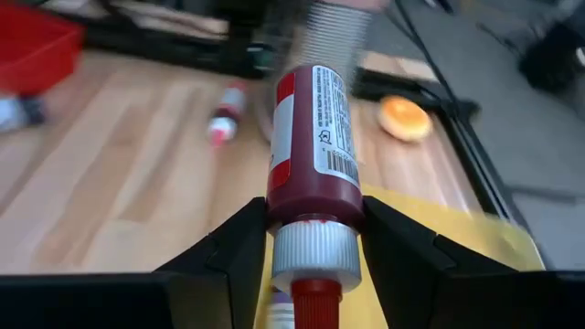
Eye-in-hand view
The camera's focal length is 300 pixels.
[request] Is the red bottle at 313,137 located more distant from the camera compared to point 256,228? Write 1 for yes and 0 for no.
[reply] 1
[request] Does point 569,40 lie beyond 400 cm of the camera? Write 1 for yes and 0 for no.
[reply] 0
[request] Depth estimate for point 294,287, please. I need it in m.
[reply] 0.083 m.
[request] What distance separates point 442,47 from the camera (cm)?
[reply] 286.2 cm.
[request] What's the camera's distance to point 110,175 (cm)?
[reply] 32.3 cm.
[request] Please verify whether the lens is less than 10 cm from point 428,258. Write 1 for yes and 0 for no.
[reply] 1
